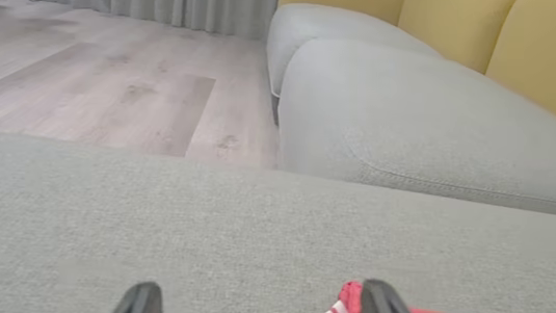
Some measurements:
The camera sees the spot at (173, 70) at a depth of 247.7cm.
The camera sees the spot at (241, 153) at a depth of 158.7cm.
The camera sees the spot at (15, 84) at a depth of 183.9cm.
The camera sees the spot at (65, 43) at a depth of 261.3cm.
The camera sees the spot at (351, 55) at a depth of 132.4cm.
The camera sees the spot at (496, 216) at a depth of 44.9cm.
